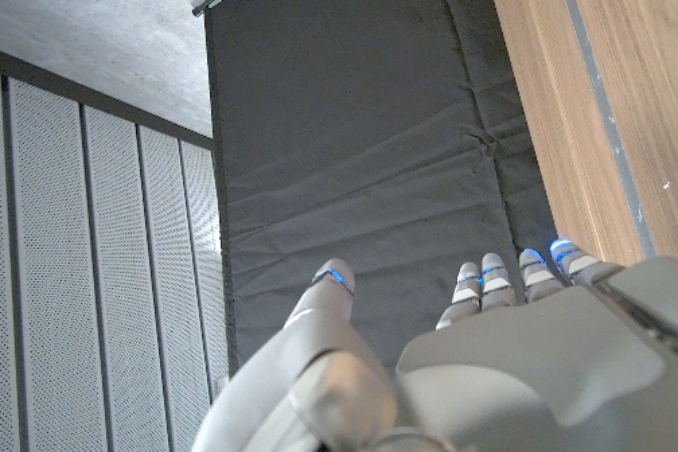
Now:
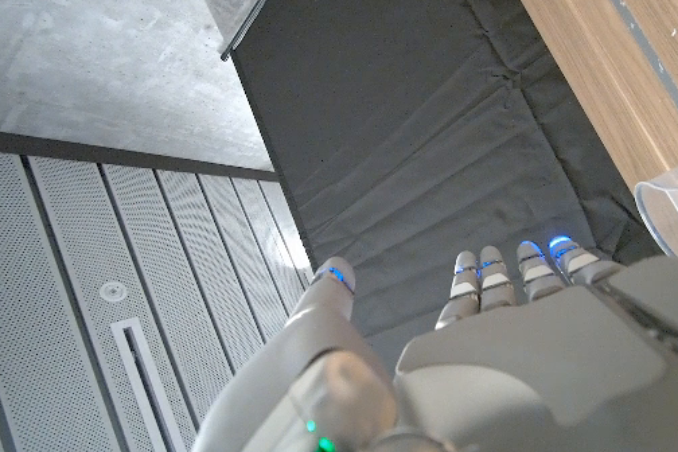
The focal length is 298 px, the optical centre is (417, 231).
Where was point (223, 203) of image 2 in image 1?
[166, 167]
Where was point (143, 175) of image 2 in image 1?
[63, 106]
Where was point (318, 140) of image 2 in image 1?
[270, 136]
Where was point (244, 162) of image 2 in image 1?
[201, 128]
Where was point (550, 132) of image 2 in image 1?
[514, 214]
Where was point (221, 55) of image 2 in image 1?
[193, 9]
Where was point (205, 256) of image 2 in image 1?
[114, 219]
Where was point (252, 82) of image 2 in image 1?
[218, 49]
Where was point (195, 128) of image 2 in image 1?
[147, 75]
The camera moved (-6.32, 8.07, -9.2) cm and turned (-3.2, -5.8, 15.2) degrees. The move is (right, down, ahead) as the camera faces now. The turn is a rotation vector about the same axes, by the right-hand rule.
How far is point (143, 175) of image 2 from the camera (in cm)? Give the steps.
In image 1: (63, 106)
Lens distortion: small, but non-square pixels can throw off triangulation
Estimated depth ~ 133.5 cm
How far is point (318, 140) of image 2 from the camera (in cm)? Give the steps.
In image 1: (270, 136)
Lens distortion: small, but non-square pixels can throw off triangulation
Estimated depth ~ 95.0 cm
